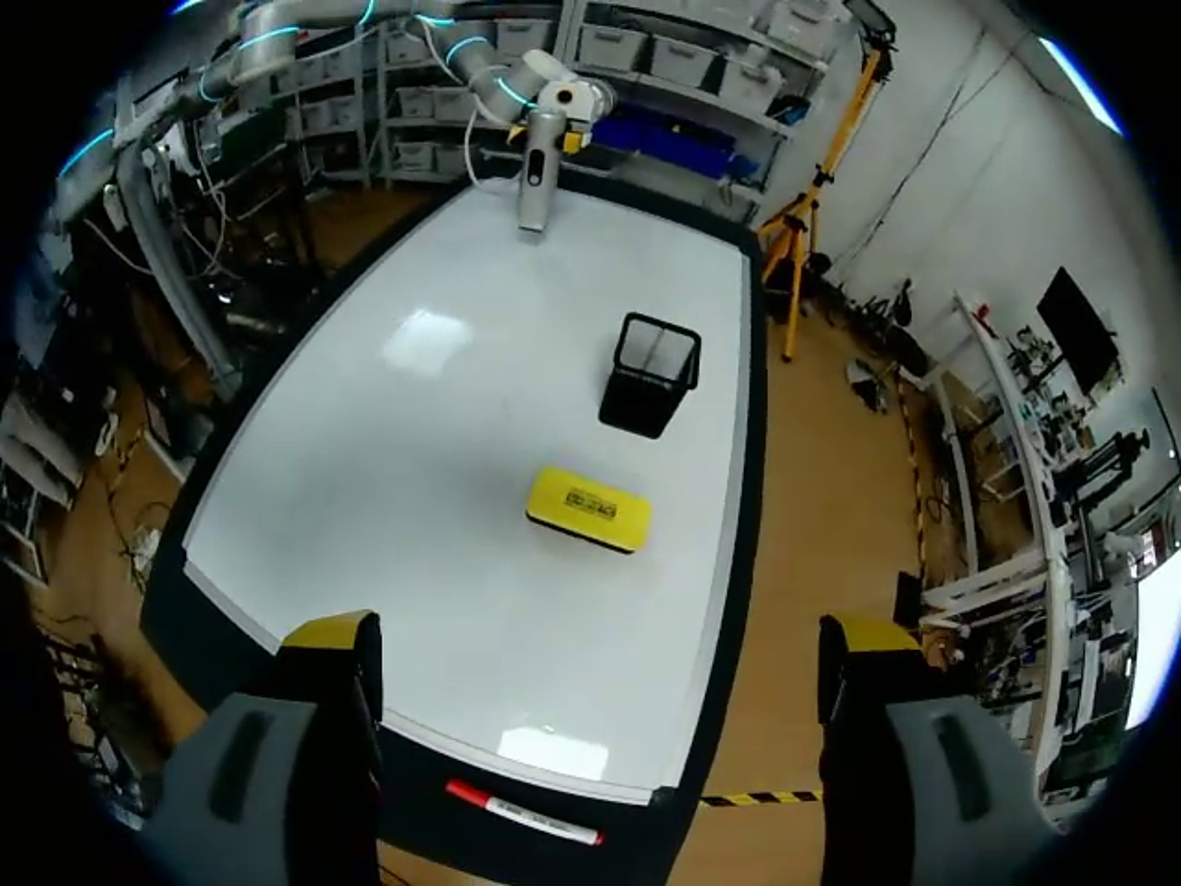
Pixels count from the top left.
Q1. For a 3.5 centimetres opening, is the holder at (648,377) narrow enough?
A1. No.

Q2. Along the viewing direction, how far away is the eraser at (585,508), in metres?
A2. The eraser at (585,508) sits about 0.343 metres away.

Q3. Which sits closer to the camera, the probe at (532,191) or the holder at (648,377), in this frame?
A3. The holder is in front.

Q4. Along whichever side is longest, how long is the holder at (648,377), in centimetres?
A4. About 11.9 centimetres, I think.

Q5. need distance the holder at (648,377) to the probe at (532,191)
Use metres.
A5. 0.336 metres or so.

